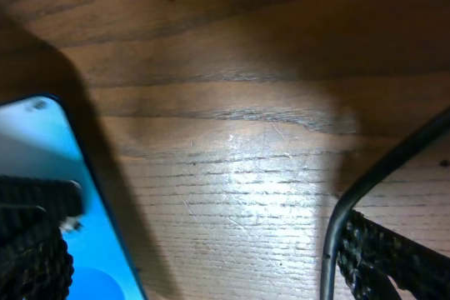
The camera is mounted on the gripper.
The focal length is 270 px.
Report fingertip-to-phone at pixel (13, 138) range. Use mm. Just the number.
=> 85
